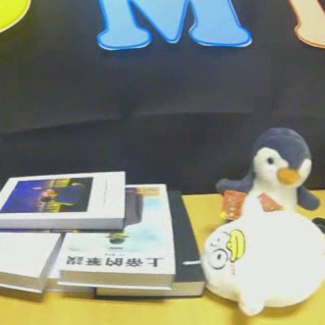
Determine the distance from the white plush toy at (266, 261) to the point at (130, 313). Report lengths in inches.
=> 8.1 inches
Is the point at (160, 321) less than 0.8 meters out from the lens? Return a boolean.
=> true
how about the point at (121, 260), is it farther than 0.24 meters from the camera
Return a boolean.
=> true
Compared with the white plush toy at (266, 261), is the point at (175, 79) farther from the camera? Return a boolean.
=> true
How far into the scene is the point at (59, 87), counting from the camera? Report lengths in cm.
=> About 69.3 centimeters.
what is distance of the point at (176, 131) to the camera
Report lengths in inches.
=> Its depth is about 30.5 inches.
